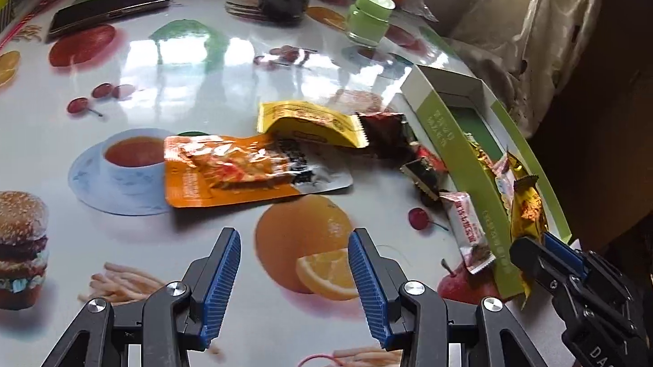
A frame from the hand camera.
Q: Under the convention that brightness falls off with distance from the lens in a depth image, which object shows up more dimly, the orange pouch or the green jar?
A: the green jar
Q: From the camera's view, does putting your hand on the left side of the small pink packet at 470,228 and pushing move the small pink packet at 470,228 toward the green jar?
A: no
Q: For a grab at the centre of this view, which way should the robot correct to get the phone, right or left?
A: left
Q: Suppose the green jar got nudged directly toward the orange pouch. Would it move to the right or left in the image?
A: left
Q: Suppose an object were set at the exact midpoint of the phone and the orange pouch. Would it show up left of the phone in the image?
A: no
